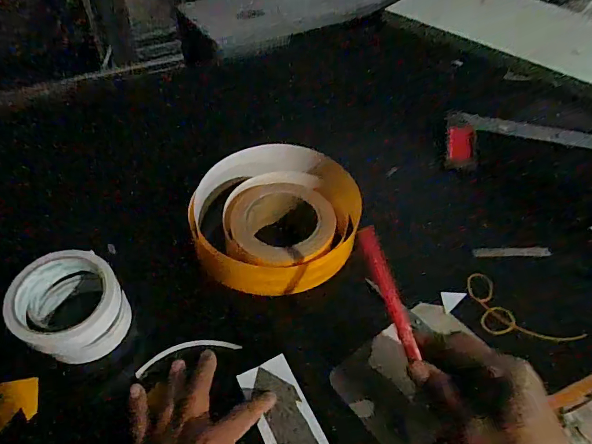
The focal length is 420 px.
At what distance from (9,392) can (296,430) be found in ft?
0.855

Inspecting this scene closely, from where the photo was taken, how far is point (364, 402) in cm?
38.5

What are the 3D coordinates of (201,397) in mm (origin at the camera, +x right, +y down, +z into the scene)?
(-82, 152, 349)

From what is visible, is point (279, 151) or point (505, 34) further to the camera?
point (505, 34)

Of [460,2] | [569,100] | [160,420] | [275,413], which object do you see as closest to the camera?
[160,420]

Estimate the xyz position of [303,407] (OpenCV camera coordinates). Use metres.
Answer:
(0.006, 0.169, 0.375)

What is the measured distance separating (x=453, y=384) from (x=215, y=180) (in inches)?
12.94

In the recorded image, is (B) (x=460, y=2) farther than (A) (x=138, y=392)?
Yes

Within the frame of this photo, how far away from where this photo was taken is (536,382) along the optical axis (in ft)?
0.984

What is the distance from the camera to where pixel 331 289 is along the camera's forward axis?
1.438 feet

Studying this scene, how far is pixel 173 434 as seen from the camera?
0.313 m

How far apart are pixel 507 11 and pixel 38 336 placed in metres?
1.102

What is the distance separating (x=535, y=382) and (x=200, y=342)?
273 millimetres

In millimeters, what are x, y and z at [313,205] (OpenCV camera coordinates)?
(17, -18, 475)

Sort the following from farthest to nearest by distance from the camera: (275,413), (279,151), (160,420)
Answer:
(279,151) > (275,413) > (160,420)

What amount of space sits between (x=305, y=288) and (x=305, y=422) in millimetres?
136

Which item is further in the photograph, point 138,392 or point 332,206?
point 332,206

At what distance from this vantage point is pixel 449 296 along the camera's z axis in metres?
0.471

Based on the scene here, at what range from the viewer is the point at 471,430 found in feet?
0.977

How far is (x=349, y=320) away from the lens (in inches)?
16.63

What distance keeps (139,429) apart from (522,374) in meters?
0.294

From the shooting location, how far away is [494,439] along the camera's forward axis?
0.288 metres

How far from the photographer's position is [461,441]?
0.982ft
